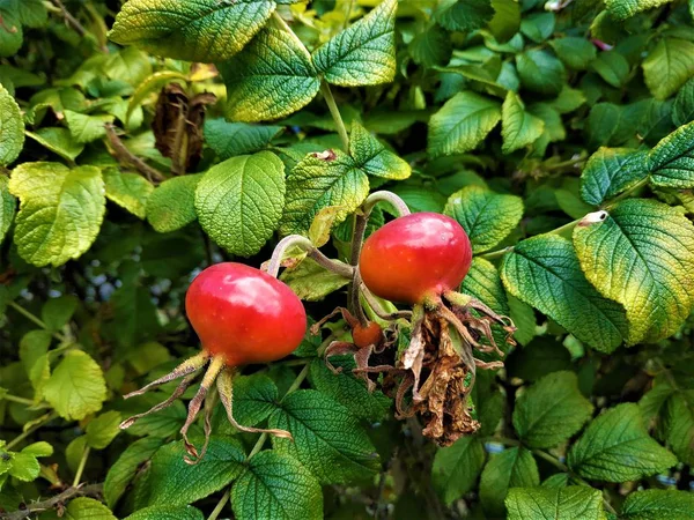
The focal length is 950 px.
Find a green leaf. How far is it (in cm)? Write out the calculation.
Pixel: (562, 290)
Edges: (515, 247), (620, 342)
Span in the image = √((620 - 515)² + (342 - 247)²) = 142 px
True span ≈ 3.3 cm
Depth = focal length · true span / span in the image = 950 · 3.3 / 142 = 22.1 cm
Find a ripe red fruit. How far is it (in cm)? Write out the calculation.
Pixel: (244, 314)
Edges: (189, 290), (302, 339)
Span in the image = √((302 - 189)² + (339 - 290)²) = 123 px
True span ≈ 2.4 cm
Depth = focal length · true span / span in the image = 950 · 2.4 / 123 = 18.5 cm
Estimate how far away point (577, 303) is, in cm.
21.7
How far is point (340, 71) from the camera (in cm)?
22.6
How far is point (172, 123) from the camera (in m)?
0.27
